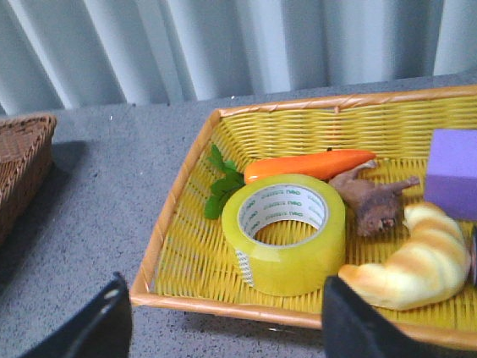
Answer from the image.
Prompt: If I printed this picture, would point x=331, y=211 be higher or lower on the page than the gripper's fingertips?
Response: Higher

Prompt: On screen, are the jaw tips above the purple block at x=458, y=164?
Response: No

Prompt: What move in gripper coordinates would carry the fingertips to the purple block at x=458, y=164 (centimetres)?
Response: right by 20.3 / down by 3.0 / forward by 23.8

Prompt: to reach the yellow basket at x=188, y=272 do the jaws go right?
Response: No

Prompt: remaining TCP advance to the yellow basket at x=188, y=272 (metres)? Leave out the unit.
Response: 0.232

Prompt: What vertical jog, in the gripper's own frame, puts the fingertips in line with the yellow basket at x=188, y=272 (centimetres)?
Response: down by 13.0

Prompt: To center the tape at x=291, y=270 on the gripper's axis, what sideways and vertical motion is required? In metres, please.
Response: right by 0.058 / down by 0.106

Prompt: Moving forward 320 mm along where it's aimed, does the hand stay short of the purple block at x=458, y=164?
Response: No

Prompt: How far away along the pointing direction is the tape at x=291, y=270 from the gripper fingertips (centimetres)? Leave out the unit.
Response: 19.5

